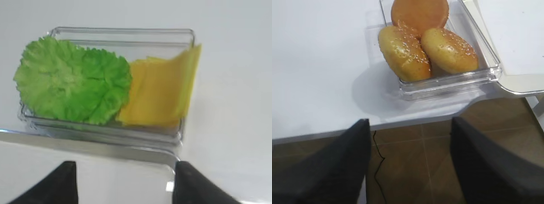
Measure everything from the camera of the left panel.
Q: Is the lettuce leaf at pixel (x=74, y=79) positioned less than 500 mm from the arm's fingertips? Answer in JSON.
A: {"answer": true}
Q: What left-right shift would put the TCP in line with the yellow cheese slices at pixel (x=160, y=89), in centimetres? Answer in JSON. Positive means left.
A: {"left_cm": -4.2}
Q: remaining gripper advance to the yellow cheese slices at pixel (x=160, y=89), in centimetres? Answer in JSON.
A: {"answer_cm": 21.0}
